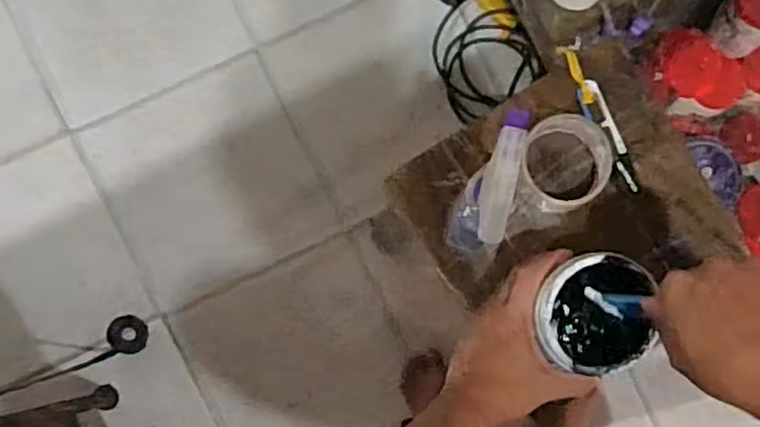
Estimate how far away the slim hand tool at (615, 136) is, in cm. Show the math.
Edges: (585, 80), (637, 193)
Physical size across the view: about 12.3 cm
Apparent size = sqrt((637 - 585)^2 + (193 - 80)^2) = 124 px
Focal length: about 710 px
Distance = focal length * physical size / apparent size = 710 * 12.3 / 124 = 70.4 cm
